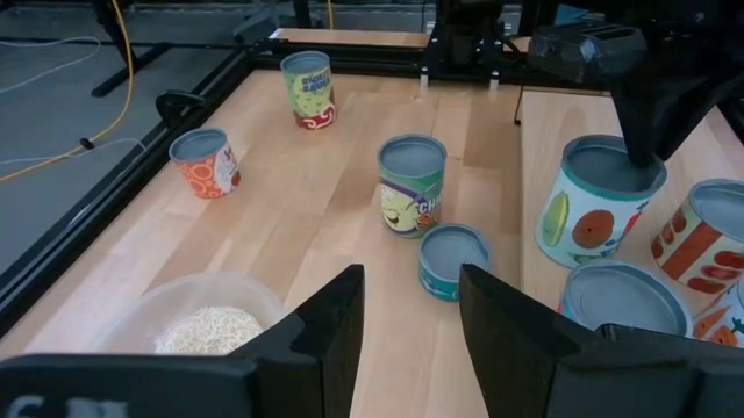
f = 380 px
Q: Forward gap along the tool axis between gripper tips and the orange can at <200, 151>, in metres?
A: Still 0.332 m.
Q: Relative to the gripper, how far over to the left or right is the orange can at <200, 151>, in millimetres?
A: Approximately 213 mm left.
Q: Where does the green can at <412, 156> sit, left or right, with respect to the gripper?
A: My answer: right.
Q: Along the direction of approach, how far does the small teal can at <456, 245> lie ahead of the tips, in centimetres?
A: Around 21.7 cm to go.
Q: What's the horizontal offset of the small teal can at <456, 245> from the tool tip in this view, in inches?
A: Approximately 2.5 in right.
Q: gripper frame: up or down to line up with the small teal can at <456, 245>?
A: You'd move down.
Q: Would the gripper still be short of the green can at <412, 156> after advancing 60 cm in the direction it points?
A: No
